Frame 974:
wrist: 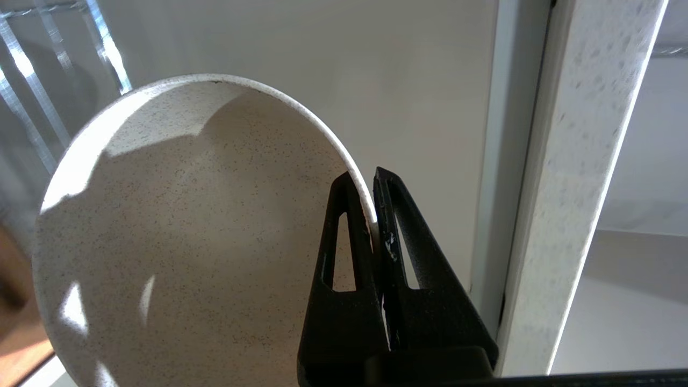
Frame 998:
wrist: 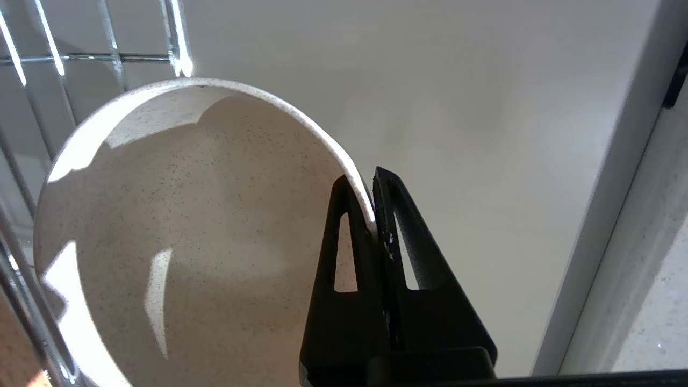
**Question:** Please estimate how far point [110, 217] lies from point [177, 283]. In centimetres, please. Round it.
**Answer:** ~5 centimeters

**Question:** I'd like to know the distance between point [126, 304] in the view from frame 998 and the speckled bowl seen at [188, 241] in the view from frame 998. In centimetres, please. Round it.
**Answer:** Straight line: 4 centimeters.

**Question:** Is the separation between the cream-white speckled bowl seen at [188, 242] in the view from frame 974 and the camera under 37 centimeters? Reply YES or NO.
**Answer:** YES.

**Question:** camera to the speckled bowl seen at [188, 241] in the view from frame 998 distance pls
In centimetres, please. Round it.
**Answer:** About 19 centimeters from the camera.

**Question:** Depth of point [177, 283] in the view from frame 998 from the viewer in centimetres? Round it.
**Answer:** It's roughly 19 centimeters from the lens.

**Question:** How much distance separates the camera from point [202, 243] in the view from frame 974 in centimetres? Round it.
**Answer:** About 19 centimeters from the camera.

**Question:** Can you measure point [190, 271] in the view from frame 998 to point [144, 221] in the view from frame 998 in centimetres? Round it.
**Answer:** It's about 4 centimeters.

